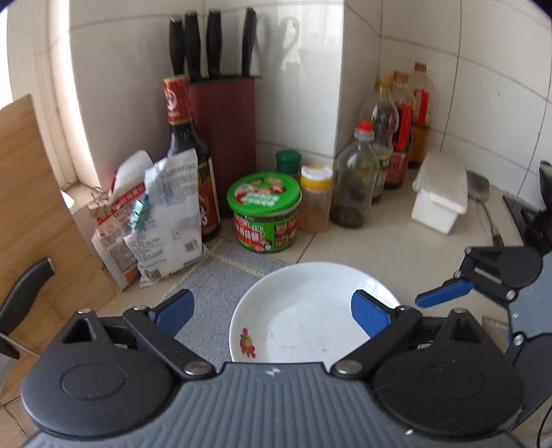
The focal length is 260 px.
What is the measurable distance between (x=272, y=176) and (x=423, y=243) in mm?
282

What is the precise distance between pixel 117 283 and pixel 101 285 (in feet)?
0.33

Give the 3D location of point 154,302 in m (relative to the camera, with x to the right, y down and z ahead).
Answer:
(-0.157, 0.093, 0.306)

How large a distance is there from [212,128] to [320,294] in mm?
267

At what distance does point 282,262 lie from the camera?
1.203ft

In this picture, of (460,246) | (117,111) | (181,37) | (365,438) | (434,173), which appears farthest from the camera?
(434,173)

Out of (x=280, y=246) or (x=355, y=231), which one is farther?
(x=355, y=231)

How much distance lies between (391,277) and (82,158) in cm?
50.1

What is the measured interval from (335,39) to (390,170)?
0.30 m

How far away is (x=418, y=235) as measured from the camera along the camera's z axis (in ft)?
1.35

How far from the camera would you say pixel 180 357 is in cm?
6.3

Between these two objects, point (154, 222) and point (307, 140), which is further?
point (307, 140)

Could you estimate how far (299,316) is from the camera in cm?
27.9

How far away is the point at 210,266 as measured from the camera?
0.36 meters

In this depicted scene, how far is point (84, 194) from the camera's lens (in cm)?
32.5

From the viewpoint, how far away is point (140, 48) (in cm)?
27.5

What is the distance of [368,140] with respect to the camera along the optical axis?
340mm

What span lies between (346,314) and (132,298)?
279 millimetres

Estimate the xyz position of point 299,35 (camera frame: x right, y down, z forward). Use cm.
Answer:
(3.9, -29.0, 29.7)

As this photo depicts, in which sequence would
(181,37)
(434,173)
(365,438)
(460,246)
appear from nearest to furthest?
(365,438)
(181,37)
(460,246)
(434,173)

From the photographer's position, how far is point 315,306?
286 mm

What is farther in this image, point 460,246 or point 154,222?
point 460,246

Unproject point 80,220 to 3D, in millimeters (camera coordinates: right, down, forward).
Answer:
(-271, -16, 289)
